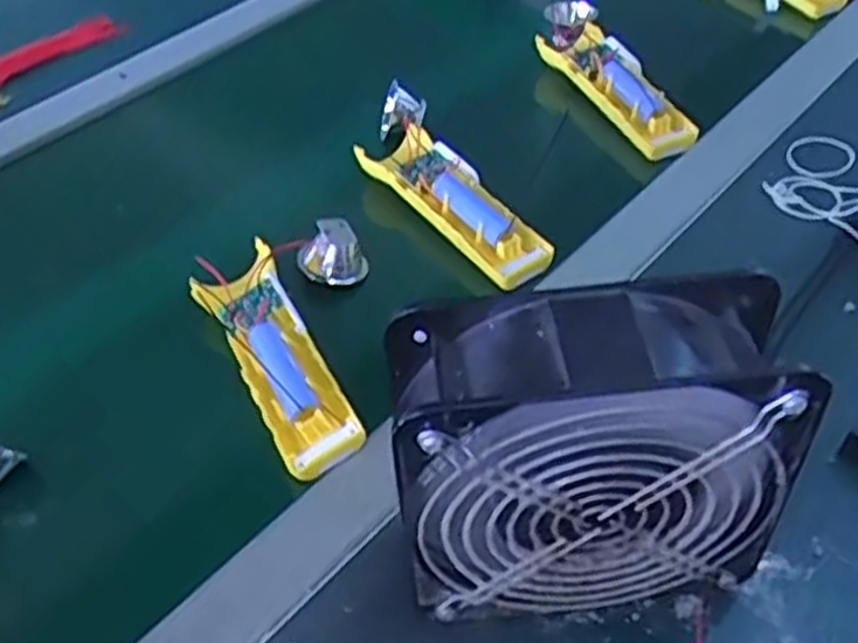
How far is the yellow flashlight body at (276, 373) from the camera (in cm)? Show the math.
Edge pixels: (192, 276), (305, 481)
True span ≈ 12.8 cm
Span in the image = sqrt((305 - 192)^2 + (481 - 276)^2) = 234 px
Focal length ≈ 890 px
Depth = focal length * true span / span in the image = 890 * 12.8 / 234 = 48.7 cm
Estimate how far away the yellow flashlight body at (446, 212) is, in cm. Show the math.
Edge pixels: (357, 143), (522, 285)
True span ≈ 14.1 cm
Span in the image = sqrt((522 - 357)^2 + (285 - 143)^2) = 218 px
Depth = focal length * true span / span in the image = 890 * 14.1 / 218 = 57.6 cm
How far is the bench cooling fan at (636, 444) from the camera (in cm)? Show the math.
Edge pixels: (393, 404), (829, 404)
True span ≈ 17.4 cm
Span in the image = 829 - 393 = 436 px
Depth = focal length * true span / span in the image = 890 * 17.4 / 436 = 35.5 cm
